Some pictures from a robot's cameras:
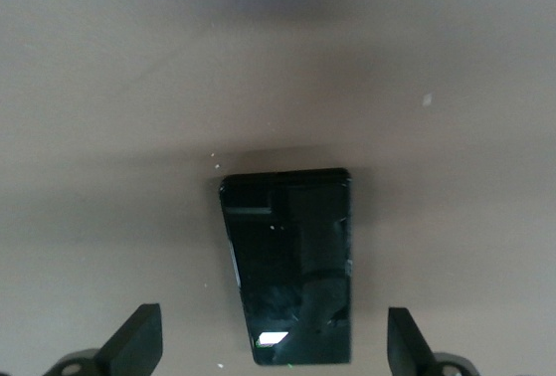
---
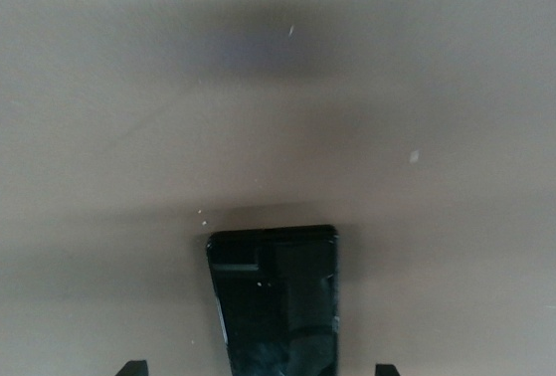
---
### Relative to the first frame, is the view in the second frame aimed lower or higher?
higher

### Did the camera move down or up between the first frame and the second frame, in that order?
up

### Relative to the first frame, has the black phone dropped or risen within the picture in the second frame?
dropped

